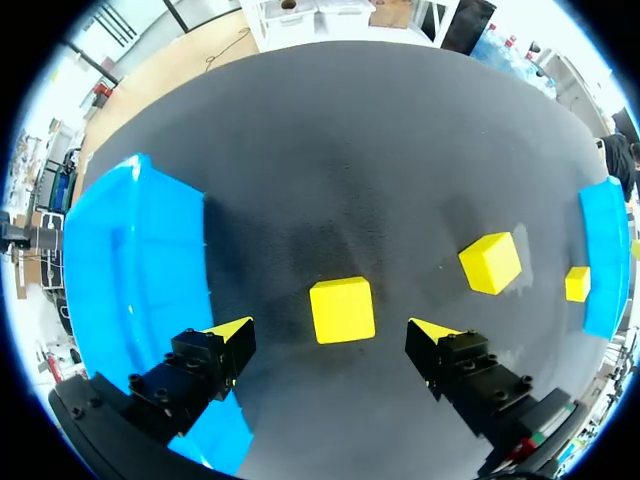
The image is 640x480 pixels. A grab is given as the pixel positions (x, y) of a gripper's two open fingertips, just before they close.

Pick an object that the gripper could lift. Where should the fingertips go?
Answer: [[298, 310], [384, 298]]

